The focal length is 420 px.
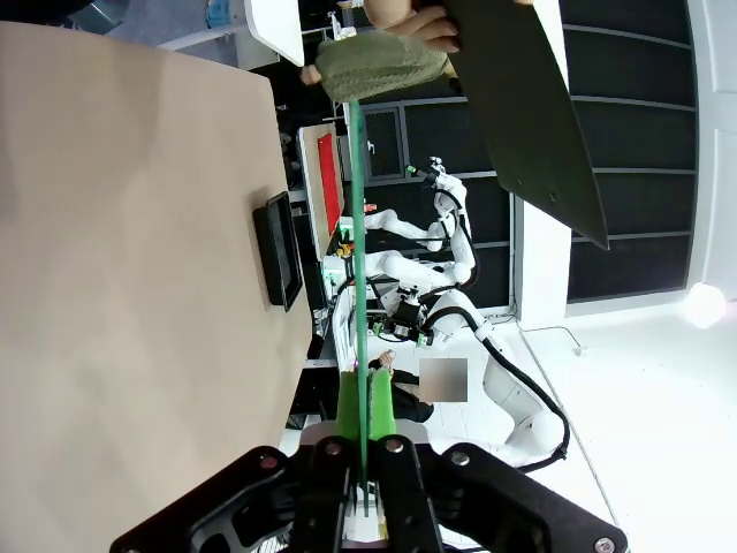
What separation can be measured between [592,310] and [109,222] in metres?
5.706

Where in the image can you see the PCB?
[359,255]

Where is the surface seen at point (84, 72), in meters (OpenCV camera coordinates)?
(-0.214, -0.159, 0.234)

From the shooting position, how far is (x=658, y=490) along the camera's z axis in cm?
250.5

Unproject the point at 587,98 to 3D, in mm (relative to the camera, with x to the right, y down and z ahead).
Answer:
(2527, -2117, 4012)

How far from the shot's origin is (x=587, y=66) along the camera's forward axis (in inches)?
151.85

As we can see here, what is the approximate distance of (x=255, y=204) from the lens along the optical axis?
0.652m

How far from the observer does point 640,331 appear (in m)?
4.411

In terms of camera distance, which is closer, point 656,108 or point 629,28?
point 629,28

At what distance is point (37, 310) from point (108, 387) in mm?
88

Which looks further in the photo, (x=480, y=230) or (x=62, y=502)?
(x=480, y=230)

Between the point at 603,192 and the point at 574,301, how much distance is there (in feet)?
4.815

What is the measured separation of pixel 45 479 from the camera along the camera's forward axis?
0.174 m

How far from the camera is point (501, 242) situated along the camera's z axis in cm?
486.9

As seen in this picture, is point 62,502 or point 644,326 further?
point 644,326

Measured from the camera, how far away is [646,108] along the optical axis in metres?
3.991

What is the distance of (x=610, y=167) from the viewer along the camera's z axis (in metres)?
4.333

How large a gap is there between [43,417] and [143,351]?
0.423ft
